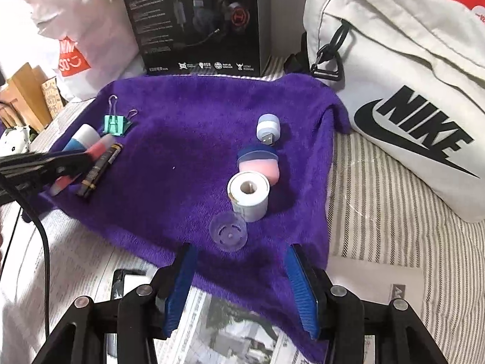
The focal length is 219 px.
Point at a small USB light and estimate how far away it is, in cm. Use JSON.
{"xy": [268, 126], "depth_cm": 20.1}
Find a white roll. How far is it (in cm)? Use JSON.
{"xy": [248, 194], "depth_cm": 15.4}
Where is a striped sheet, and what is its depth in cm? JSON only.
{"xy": [396, 218], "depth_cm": 16.9}
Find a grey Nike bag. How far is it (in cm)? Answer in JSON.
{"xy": [414, 92], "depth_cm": 12.8}
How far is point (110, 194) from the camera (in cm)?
20.3
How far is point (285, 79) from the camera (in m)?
0.228
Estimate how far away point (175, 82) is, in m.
0.255
